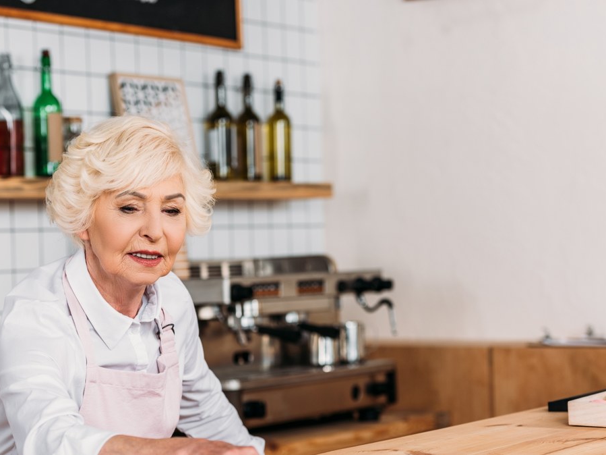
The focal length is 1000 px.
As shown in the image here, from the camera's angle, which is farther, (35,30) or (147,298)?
(35,30)

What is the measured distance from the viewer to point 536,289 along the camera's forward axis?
10.3 feet

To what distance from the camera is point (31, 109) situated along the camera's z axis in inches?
113

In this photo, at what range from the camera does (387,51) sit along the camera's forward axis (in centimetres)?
352

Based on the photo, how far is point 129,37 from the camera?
125 inches

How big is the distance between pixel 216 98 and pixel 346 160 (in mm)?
602

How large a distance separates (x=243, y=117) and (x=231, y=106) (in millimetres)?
120

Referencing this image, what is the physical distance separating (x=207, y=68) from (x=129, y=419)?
1809mm

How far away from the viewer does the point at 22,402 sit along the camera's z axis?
4.77 ft

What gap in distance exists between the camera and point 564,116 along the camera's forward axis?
3068 millimetres

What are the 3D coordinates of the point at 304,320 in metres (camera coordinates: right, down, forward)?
(0.00, 0.30, 3.21)

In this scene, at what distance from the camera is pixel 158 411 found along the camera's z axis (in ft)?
6.12

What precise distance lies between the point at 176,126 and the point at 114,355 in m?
1.50

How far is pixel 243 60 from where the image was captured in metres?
3.50

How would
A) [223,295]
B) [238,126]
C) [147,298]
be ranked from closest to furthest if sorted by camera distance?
[147,298] → [223,295] → [238,126]

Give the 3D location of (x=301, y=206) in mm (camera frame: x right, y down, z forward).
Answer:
(-5, -76, 3704)

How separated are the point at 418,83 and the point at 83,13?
1.15m

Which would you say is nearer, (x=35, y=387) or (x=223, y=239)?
(x=35, y=387)

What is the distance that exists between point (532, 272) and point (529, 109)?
51 cm

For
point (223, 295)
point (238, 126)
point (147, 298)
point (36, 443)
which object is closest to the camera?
point (36, 443)

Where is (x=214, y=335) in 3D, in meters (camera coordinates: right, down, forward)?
(-0.27, 0.33, 3.01)

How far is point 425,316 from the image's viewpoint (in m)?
3.39

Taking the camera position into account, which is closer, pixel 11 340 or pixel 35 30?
pixel 11 340
